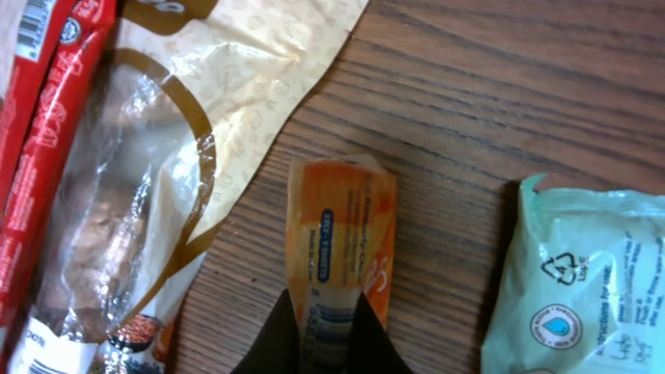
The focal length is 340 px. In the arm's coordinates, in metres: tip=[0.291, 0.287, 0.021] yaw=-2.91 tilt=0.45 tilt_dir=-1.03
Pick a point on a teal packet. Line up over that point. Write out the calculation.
Teal packet: at (578, 323)
Spot straight below the gripper: (328, 309)
Error right in the image ≈ 0.067 m
Error up in the image ≈ -0.002 m
Image right, in the arm's axes = (cos(yaw), sin(yaw)) = (cos(-2.91), sin(-2.91)) = (-0.973, -0.230)
Image up, in the arm's axes = (-sin(yaw), cos(yaw)) = (0.230, -0.973)
Move = error right × image right + error up × image up = 0.067 × (-0.973, -0.230) + (-0.002) × (0.230, -0.973) = (-0.066, -0.013) m
Goal = tip + move = (0.291, 0.287) + (-0.066, -0.013) = (0.225, 0.274) m
Distance to move = √((-0.066)² + (-0.013)²) = 0.067 m
Lined up before the move (within 0.02 m)? 0.067 ≥ 0.02, so no
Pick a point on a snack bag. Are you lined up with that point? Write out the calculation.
Snack bag: at (211, 69)
Spot straight below the gripper: (328, 309)
Error right in the image ≈ -0.040 m
Error up in the image ≈ 0.071 m
Image right, in the arm's axes = (cos(yaw), sin(yaw)) = (cos(-2.91), sin(-2.91)) = (-0.973, -0.230)
Image up, in the arm's axes = (-sin(yaw), cos(yaw)) = (0.230, -0.973)
Move = error right × image right + error up × image up = -0.040 × (-0.973, -0.230) + 0.071 × (0.230, -0.973) = (0.055, -0.060) m
Goal = tip + move = (0.291, 0.287) + (0.055, -0.060) = (0.346, 0.227) m
Distance to move = √(0.055² + (-0.060)²) = 0.081 m
Lined up (within 0.02 m)? 0.081 ≥ 0.02, so no
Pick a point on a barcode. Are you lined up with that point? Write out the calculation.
Barcode: at (33, 26)
Spot straight below the gripper: (328, 309)
Error right in the image ≈ -0.092 m
Error up in the image ≈ 0.083 m
Image right, in the arm's axes = (cos(yaw), sin(yaw)) = (cos(-2.91), sin(-2.91)) = (-0.973, -0.230)
Image up, in the arm's axes = (-sin(yaw), cos(yaw)) = (0.230, -0.973)
Move = error right × image right + error up × image up = -0.092 × (-0.973, -0.230) + 0.083 × (0.230, -0.973) = (0.109, -0.060) m
Goal = tip + move = (0.291, 0.287) + (0.109, -0.060) = (0.400, 0.227) m
Distance to move = √(0.109² + (-0.060)²) = 0.124 m
Lined up (within 0.02 m)? 0.124 ≥ 0.02, so no
